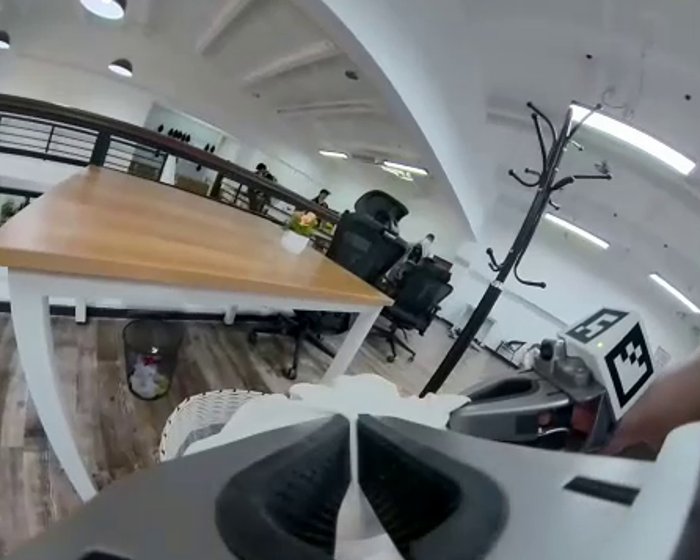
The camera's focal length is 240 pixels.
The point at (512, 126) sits 276.5 centimeters from the camera.
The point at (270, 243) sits 76.0 centimeters from the camera.
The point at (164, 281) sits 29.4 centimeters from the camera.
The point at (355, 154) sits 571.2 centimeters from the camera.
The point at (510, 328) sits 447.9 centimeters from the camera.
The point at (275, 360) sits 139.3 centimeters from the camera.
